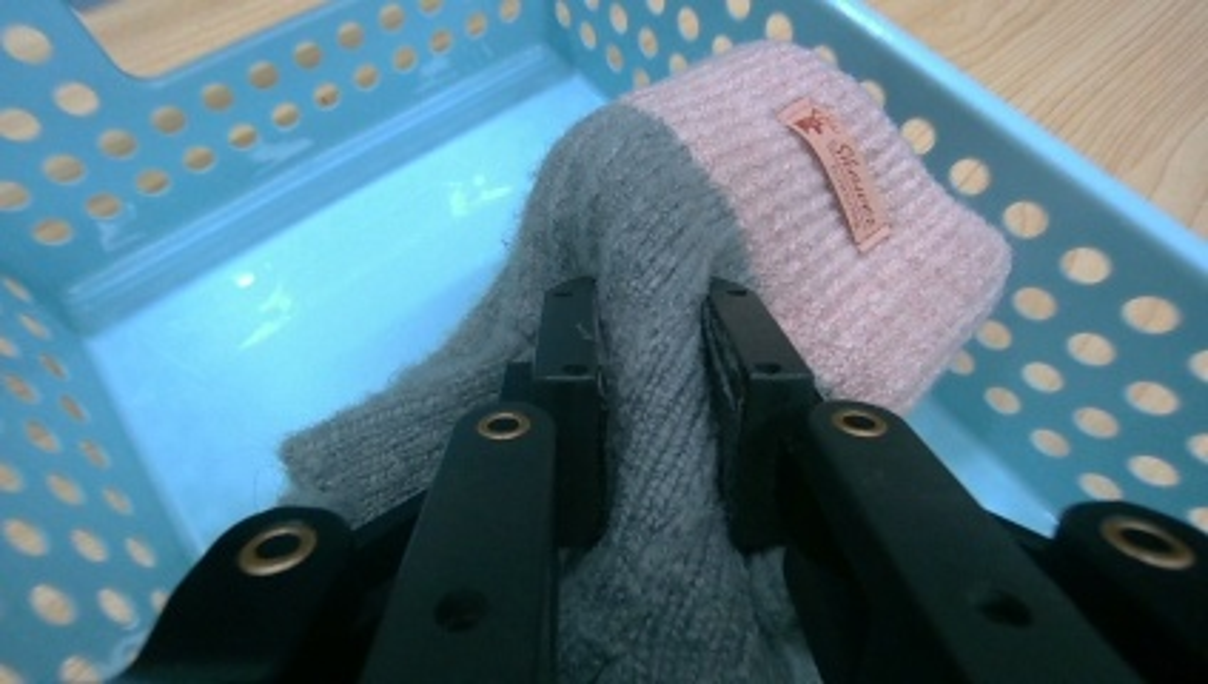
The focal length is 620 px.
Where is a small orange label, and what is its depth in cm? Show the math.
Position in the image: (810, 121)
Edges: (798, 100), (881, 237)
Size in the image = √((881 - 798)² + (237 - 100)²) = 160 px
Actual size ≈ 3.3 cm
Distance = focal length · actual size / size in the image = 620 · 3.3 / 160 = 12.8 cm
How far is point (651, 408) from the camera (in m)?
0.091
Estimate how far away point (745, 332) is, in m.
0.090
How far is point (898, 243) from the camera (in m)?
0.127
